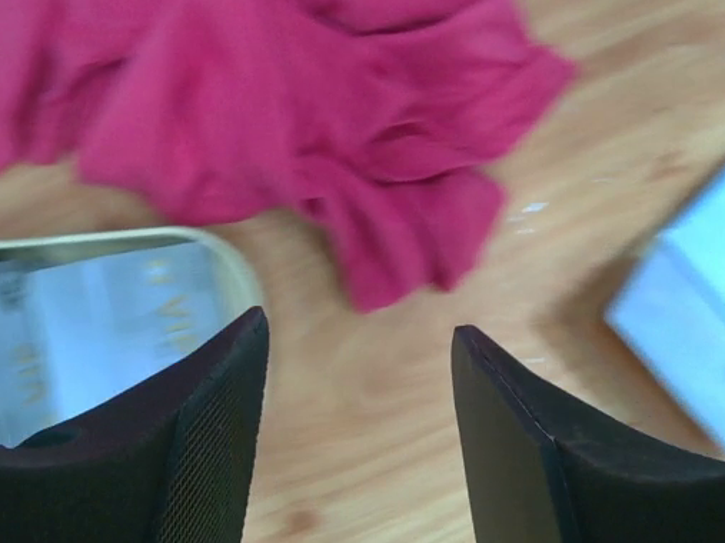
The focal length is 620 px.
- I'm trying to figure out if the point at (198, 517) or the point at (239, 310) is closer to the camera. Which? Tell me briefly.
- Going with the point at (198, 517).
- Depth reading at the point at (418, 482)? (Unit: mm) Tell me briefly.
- The camera is 316 mm from the point at (418, 482).
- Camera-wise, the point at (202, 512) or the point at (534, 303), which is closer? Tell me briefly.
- The point at (202, 512), I think.
